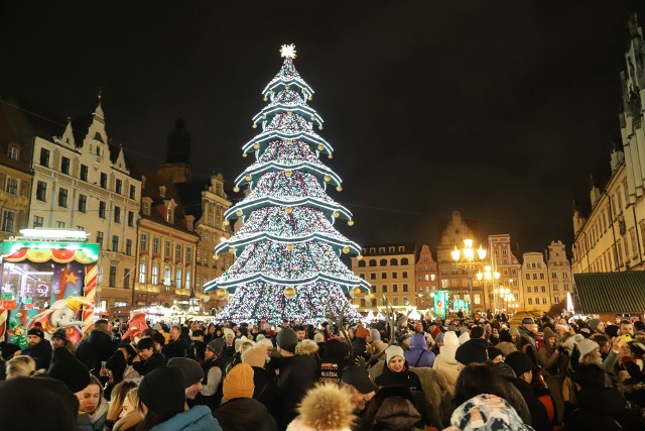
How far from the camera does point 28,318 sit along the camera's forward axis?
15.4 metres

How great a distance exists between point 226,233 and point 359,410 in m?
58.6

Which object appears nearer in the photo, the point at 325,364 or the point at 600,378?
the point at 600,378

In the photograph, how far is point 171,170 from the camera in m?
71.3

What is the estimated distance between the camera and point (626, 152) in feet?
106

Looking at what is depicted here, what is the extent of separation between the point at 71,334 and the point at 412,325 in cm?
1022

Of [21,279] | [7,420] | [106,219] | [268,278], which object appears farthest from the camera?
[106,219]

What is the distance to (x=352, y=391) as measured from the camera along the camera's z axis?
16.7 ft

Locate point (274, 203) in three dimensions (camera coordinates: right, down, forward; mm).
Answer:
(-2281, -576, 23531)

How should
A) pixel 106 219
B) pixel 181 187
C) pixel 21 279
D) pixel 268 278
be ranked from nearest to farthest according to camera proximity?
pixel 21 279, pixel 268 278, pixel 106 219, pixel 181 187

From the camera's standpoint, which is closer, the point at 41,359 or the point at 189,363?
the point at 189,363

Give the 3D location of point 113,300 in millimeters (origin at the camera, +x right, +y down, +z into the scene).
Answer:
(-18396, 7447, 43438)

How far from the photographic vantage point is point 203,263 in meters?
59.1

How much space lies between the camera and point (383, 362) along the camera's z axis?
736cm

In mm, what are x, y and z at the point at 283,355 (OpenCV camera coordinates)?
(-606, 2186, 7707)

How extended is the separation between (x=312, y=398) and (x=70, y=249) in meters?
15.7

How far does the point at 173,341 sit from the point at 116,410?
5741 millimetres

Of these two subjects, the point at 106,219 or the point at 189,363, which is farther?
the point at 106,219

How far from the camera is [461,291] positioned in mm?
66938

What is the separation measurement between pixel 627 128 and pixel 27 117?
1713 inches

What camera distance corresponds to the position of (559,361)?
743cm

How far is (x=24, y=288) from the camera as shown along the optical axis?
15906 mm

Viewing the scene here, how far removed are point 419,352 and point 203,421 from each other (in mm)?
5184
